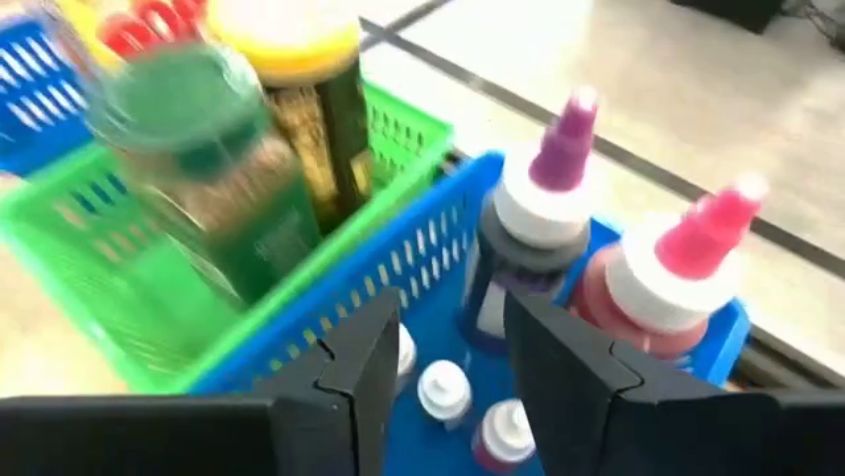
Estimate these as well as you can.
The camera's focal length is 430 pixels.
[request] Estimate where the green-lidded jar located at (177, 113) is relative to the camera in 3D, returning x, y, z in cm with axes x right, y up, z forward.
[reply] (-6.3, 3.2, 11.0)
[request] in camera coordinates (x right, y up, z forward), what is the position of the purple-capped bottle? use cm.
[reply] (3.2, -0.1, 12.2)
